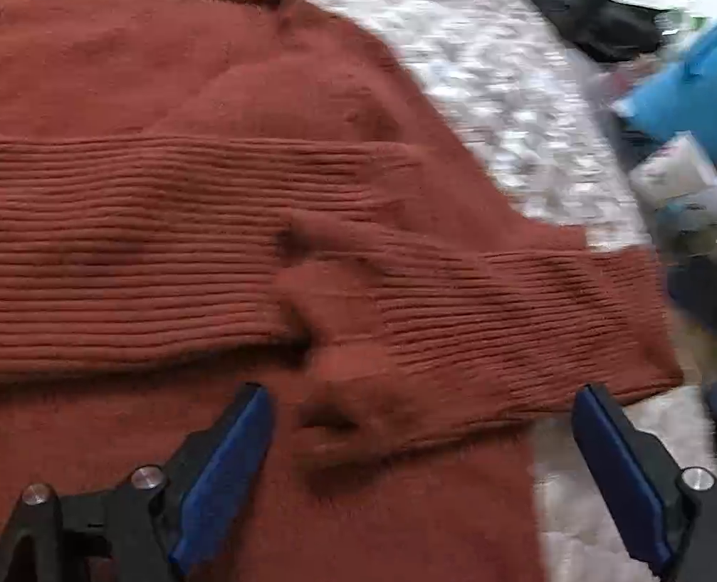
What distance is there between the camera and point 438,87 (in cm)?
24.0

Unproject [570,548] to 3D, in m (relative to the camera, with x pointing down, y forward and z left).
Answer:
(0.126, 0.165, -0.096)

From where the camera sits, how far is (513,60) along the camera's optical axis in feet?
1.010

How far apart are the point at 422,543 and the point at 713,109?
0.552 metres

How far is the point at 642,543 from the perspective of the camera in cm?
5.9

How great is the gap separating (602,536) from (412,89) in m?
0.255

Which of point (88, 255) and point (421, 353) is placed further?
point (421, 353)

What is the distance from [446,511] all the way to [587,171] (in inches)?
10.86

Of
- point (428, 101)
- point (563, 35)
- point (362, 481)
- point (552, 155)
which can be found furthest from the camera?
point (563, 35)

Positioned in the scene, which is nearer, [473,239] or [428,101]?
[473,239]

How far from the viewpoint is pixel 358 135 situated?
0.570ft

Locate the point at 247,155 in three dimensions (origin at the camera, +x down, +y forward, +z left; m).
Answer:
(-0.045, 0.140, 0.039)

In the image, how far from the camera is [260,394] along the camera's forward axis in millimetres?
111

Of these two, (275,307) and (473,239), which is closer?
(275,307)

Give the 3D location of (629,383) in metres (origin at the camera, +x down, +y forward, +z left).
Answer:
(0.044, 0.166, -0.119)

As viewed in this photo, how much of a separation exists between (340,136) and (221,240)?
2.74 inches

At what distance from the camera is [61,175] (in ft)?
0.360

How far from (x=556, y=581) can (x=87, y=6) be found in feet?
1.091

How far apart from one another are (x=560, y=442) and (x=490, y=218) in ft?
0.374

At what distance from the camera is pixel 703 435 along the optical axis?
0.857ft

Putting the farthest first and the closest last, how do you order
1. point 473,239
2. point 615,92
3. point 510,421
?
point 615,92, point 473,239, point 510,421

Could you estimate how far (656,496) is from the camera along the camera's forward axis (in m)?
0.060

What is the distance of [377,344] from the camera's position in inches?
5.33
